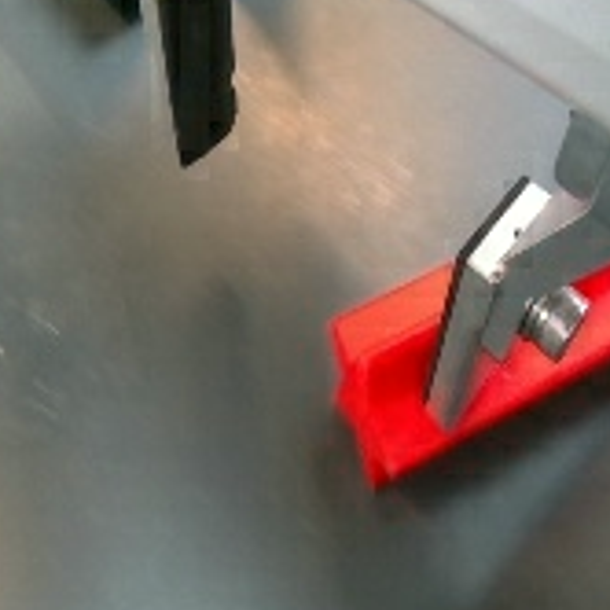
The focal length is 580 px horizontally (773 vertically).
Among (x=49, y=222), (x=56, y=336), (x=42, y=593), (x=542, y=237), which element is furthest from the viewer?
(x=49, y=222)

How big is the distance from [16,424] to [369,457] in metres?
0.10

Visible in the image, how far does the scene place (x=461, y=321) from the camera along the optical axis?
12.2 centimetres

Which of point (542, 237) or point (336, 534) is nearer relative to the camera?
point (542, 237)

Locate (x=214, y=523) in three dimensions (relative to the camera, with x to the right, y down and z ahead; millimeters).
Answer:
(-23, 43, 146)

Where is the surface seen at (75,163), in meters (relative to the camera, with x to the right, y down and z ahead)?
(-0.082, -0.038, 0.205)

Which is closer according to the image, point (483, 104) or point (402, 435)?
point (402, 435)

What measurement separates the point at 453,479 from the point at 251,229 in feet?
0.28

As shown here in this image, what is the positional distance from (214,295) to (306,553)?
6.7 cm

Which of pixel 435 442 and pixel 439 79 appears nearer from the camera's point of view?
pixel 435 442

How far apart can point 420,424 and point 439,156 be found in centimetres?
8.8

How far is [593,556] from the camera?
11.9cm

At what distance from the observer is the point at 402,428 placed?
0.460ft

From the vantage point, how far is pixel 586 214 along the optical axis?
93 millimetres

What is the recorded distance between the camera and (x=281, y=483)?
0.493 ft

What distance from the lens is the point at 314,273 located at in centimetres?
18.1

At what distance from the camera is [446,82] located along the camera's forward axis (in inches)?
8.65

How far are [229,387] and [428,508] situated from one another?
0.197 feet

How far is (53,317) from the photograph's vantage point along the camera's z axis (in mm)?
175

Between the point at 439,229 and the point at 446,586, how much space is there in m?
0.09

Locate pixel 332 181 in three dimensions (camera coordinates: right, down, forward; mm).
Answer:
(9, -31, 198)

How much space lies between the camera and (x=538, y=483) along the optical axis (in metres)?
0.15

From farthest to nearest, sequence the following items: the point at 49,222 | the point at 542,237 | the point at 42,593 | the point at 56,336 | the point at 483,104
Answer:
the point at 483,104 > the point at 49,222 > the point at 56,336 > the point at 42,593 > the point at 542,237
